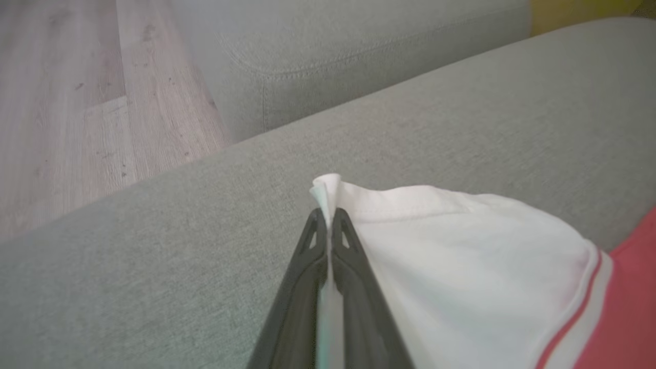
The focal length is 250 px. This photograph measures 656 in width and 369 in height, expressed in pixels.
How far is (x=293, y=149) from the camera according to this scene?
186 millimetres

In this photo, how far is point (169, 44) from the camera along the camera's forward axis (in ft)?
2.986

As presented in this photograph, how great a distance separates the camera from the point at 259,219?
0.151 meters

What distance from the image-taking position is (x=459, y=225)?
13.0 cm

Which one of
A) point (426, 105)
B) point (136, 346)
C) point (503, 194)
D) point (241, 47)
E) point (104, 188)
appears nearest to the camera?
point (136, 346)

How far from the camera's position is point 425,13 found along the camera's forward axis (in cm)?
33.9

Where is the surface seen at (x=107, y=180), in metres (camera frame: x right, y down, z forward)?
(-0.561, -0.040, 0.618)

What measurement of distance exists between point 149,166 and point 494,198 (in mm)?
754

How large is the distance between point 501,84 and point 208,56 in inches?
14.77

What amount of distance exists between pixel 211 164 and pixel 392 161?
0.131 m

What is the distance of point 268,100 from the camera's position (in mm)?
307

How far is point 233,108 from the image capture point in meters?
0.337

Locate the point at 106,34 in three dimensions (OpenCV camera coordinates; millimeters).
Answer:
(-898, -659, 961)

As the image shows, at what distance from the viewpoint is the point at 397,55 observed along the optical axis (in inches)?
13.01

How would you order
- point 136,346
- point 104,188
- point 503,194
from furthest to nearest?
point 104,188
point 503,194
point 136,346

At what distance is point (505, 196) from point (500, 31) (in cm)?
39.7

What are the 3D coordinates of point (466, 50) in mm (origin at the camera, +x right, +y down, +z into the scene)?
(212, -222, 374)

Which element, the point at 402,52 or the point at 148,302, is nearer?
the point at 148,302

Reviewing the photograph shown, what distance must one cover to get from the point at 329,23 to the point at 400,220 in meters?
0.294

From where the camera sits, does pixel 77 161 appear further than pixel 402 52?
Yes

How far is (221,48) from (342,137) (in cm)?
25.6

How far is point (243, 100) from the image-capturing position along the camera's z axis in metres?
0.320

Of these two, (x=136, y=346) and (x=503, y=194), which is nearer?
(x=136, y=346)
